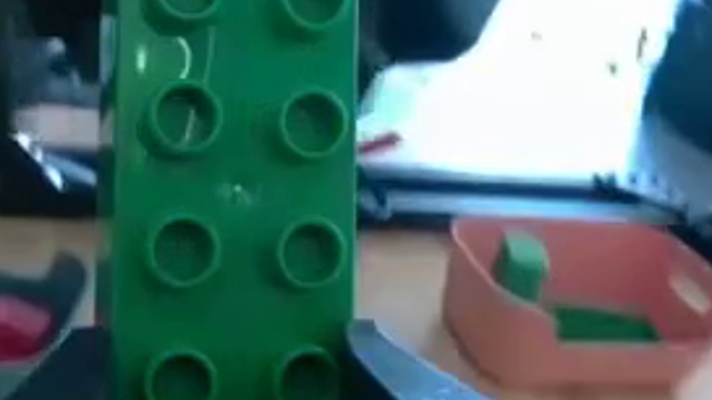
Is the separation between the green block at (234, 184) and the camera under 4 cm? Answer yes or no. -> no
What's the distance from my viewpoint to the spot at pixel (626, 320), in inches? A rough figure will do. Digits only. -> 22
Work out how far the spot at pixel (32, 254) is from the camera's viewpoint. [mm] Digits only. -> 499
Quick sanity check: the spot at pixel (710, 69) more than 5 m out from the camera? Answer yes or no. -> no
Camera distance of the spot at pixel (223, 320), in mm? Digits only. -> 102
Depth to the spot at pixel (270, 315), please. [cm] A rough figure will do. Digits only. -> 10
